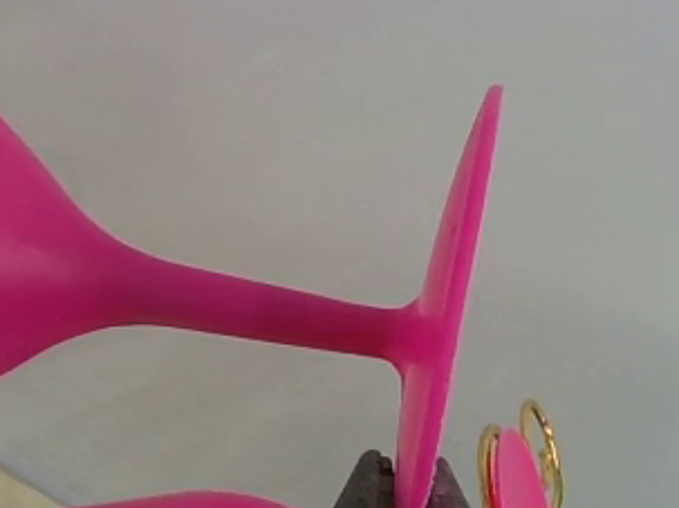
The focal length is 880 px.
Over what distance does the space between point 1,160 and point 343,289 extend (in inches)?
13.05

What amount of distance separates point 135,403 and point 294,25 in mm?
279

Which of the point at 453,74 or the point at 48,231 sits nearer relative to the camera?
the point at 48,231

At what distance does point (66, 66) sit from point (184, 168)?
6.6cm

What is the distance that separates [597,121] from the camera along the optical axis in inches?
14.84

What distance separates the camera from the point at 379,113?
14.85 inches

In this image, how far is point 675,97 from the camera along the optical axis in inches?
14.45

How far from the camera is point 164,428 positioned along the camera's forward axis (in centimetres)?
55.3

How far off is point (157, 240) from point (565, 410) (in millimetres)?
274

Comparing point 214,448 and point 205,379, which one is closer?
point 205,379

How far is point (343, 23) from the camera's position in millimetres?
346

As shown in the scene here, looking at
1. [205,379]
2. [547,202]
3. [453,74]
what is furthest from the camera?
[205,379]

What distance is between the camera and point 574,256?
0.439 metres

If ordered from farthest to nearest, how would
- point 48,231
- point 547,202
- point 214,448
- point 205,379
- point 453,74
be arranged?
point 214,448
point 205,379
point 547,202
point 453,74
point 48,231

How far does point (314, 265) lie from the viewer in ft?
1.471

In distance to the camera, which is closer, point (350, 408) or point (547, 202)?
point (547, 202)

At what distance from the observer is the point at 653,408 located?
53.6cm

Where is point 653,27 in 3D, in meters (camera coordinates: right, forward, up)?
(0.122, 0.344, 0.088)

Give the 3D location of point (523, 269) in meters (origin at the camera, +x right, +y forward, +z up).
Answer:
(0.094, 0.447, -0.008)

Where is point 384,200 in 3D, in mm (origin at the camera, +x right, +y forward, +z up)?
(21, 414, 24)

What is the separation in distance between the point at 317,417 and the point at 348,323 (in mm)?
430

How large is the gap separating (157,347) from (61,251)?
37.3cm

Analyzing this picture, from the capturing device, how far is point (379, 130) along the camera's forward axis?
0.384m
